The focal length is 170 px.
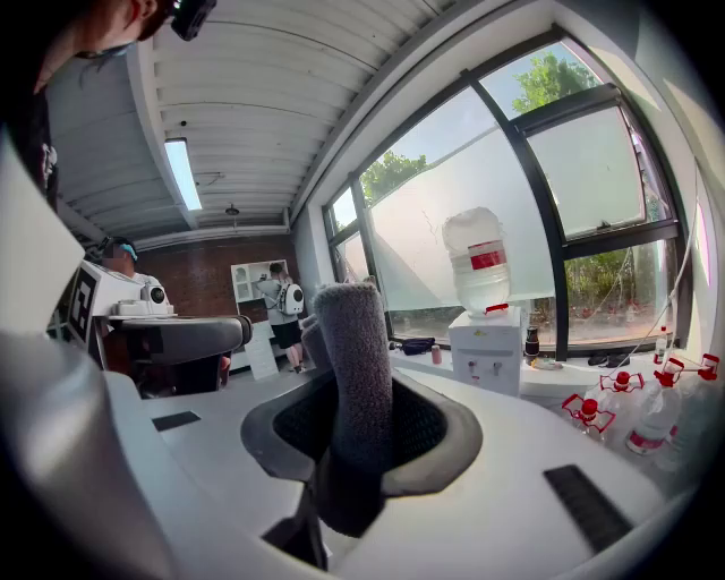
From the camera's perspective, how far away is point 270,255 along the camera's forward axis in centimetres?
304.5

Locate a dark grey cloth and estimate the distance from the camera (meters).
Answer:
(352, 363), 0.077 meters

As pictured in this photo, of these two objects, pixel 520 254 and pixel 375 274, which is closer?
pixel 520 254

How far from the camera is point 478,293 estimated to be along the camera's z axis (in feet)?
2.11

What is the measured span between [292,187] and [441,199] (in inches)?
92.27

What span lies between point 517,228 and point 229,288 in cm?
384.1

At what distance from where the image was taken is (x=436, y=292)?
1.49m

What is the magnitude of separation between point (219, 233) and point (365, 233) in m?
2.60

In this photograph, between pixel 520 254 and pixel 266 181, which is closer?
pixel 520 254

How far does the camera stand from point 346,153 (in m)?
1.65

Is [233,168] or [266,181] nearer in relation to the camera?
[233,168]

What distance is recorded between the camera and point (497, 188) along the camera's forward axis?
0.91m

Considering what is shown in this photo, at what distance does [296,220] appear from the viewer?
3.12 metres

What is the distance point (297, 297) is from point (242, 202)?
1900 millimetres

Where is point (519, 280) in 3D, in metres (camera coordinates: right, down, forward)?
(1.052, -0.039, 0.928)

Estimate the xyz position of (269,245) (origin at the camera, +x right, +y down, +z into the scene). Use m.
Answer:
(-1.850, -0.797, 3.047)

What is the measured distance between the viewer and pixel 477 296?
649 millimetres

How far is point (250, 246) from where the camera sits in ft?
9.36
